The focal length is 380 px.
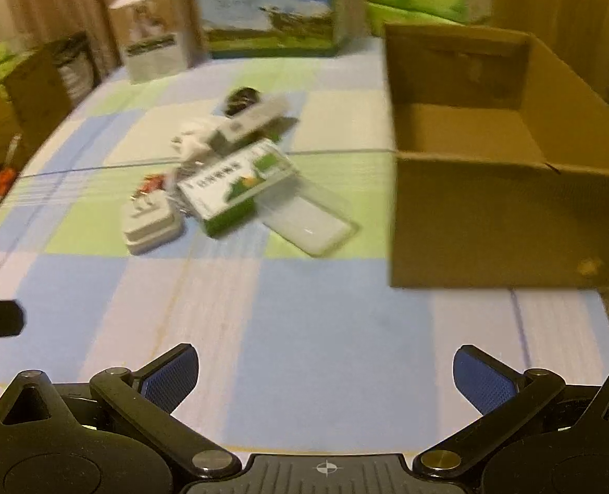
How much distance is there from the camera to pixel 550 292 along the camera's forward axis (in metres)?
0.290

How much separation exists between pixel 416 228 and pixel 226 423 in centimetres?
19.3

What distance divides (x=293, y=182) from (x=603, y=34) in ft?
2.905

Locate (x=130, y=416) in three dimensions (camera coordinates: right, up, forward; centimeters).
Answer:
(-3.6, -3.4, 6.8)

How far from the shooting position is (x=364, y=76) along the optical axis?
608 mm

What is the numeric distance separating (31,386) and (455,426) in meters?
0.249

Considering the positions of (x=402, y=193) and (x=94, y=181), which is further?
(x=94, y=181)

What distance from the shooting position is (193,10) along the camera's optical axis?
27.45 inches

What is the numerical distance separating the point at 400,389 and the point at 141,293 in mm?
245

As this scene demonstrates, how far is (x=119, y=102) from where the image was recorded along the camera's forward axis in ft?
2.193

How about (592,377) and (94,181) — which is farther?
(94,181)

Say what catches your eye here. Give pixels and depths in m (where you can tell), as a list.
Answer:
- white plug adapter (151,224): 0.372 m
- open cardboard box (499,165): 0.216 m
- clear plastic lid (314,224)

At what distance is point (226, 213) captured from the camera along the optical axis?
0.378m

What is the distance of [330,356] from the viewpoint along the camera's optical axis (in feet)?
0.926

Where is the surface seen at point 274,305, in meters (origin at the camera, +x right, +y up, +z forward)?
(-0.025, -0.049, 0.321)

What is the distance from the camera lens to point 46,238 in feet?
1.392

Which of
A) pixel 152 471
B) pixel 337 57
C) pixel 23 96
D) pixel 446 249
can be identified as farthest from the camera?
pixel 23 96

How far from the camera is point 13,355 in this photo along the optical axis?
0.305 meters
